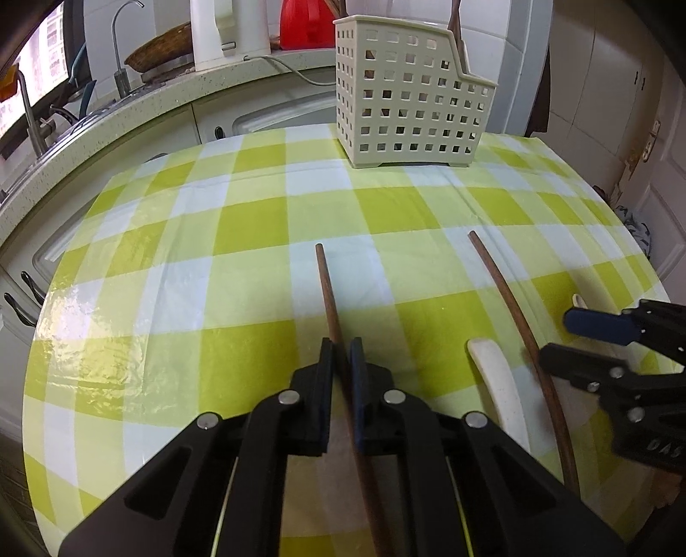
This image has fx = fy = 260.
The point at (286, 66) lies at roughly 34.2 centimeters from the camera.
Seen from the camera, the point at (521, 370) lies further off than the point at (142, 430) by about 2.5 centimeters.
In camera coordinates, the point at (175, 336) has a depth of 13.2 centimeters.
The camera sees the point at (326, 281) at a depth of 15.7 centimeters.
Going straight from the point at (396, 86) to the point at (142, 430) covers 29.5 centimeters.
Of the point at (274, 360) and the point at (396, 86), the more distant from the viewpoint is the point at (396, 86).
